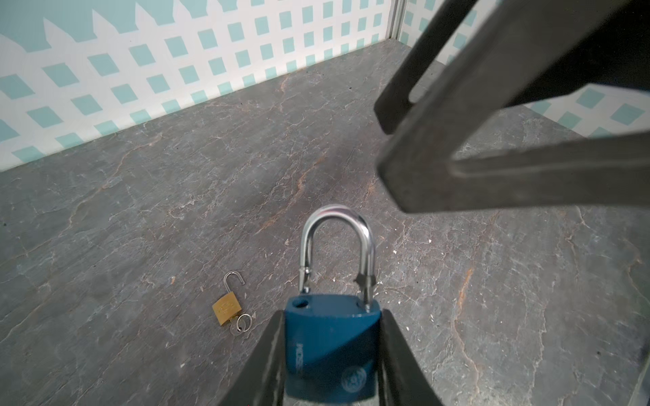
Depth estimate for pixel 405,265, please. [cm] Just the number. 29.1
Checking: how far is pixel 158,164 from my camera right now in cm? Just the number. 38.3
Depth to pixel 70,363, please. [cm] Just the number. 23.0
